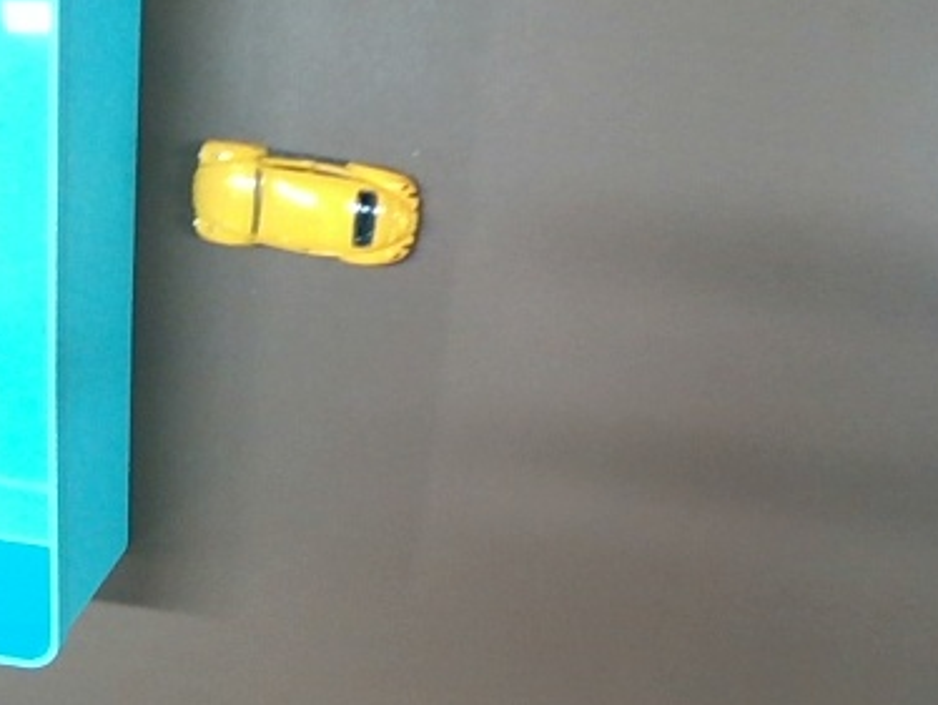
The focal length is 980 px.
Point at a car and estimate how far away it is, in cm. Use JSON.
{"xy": [307, 206], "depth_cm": 44.6}
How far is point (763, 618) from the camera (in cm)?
53.3
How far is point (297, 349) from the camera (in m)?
0.494
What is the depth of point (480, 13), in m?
0.445
